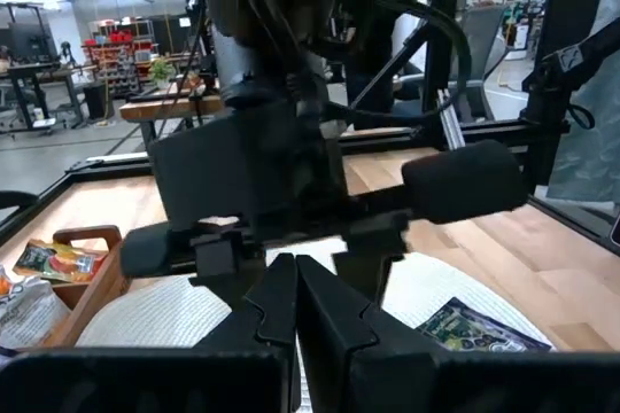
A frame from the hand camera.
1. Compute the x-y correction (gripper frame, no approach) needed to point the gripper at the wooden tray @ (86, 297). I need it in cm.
left: 17.0 cm, down: 12.9 cm
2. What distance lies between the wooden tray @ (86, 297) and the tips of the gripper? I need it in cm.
around 28.1 cm
